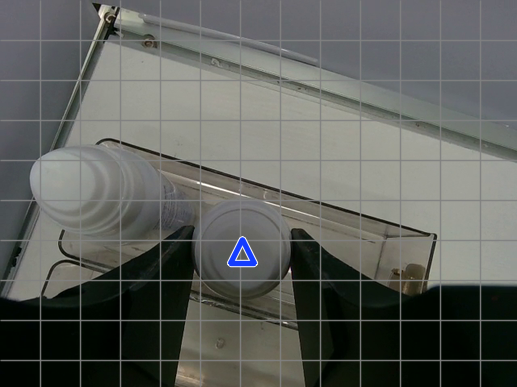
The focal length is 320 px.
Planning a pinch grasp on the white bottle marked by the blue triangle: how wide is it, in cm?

4.0 cm

